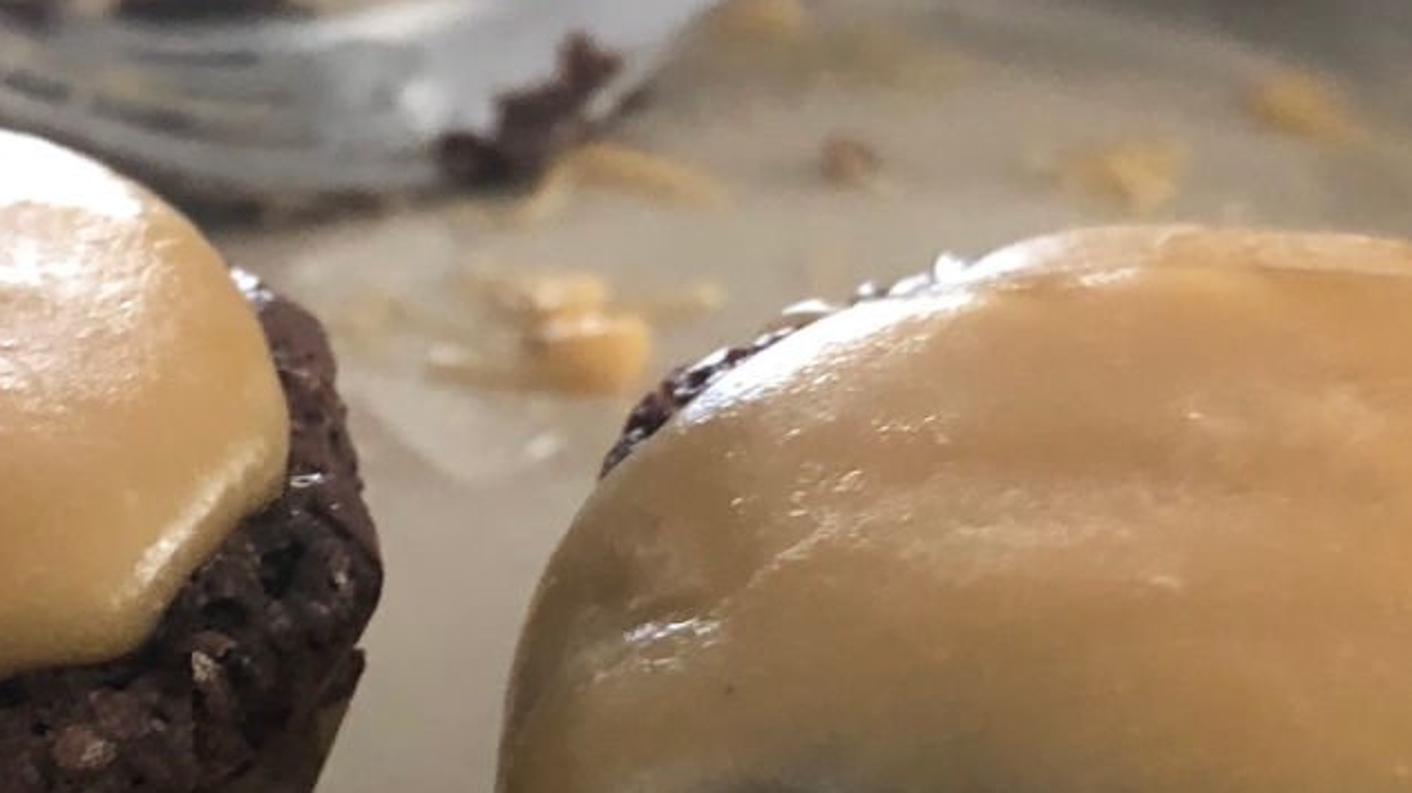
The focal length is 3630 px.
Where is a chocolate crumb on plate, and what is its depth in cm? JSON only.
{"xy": [532, 121], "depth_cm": 25.5}
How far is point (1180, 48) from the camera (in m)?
0.270
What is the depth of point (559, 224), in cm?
24.9
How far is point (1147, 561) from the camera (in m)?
0.160
